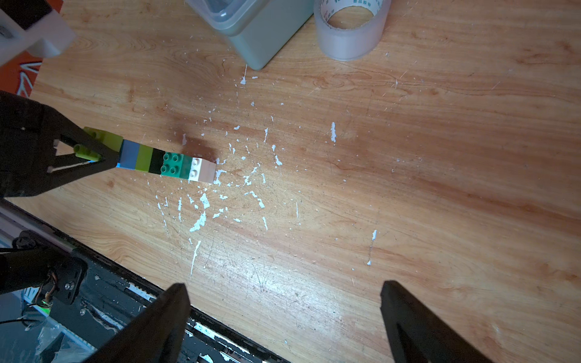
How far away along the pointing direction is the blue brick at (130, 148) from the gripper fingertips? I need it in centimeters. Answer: roughly 16.9 centimeters
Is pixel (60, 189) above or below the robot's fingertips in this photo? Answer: above
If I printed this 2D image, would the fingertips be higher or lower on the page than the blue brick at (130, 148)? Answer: lower
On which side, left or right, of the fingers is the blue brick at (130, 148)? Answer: left
